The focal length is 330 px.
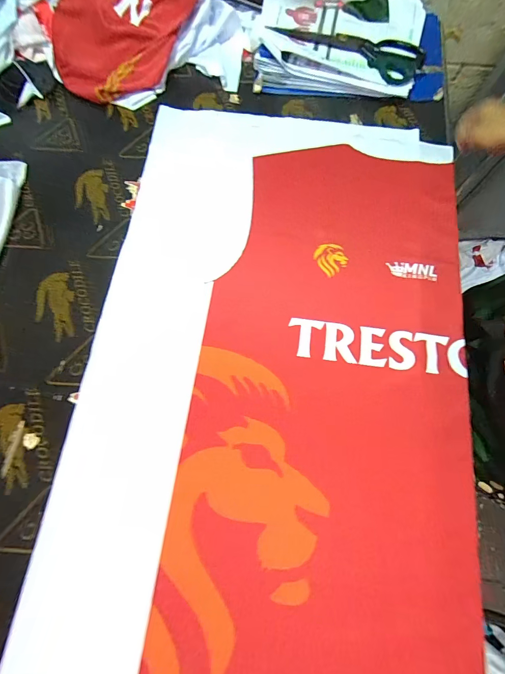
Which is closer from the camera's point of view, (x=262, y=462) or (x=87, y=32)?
(x=262, y=462)

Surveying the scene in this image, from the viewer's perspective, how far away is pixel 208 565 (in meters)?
0.427

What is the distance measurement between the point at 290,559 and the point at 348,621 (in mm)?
85

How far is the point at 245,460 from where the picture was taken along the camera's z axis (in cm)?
44.4

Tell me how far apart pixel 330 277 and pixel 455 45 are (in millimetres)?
638

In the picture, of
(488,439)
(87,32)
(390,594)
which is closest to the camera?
(390,594)

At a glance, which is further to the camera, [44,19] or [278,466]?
[44,19]

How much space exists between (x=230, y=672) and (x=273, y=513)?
0.513 feet

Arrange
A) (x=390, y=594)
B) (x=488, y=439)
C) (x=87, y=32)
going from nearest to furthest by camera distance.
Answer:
(x=390, y=594)
(x=488, y=439)
(x=87, y=32)

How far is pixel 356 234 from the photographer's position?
51.4 centimetres

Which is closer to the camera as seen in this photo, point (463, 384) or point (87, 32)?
point (463, 384)

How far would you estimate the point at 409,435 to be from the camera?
437mm

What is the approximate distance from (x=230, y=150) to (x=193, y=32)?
22.1cm

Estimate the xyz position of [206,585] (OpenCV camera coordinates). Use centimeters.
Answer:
(-5.2, 28.8, 42.2)

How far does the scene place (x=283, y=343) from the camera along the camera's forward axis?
0.475 m

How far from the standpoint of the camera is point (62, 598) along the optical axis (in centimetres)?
47.4

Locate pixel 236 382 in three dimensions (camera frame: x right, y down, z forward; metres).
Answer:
(-0.020, 0.060, 0.466)

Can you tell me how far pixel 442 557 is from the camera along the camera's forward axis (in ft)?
1.301

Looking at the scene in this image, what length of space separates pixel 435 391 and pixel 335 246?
24.9 cm

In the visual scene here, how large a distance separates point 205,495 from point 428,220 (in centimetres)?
52.3

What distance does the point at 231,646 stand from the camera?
0.405m

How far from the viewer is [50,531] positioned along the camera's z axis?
506 millimetres

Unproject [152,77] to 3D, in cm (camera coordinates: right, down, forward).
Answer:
(-18.4, -48.3, 56.4)
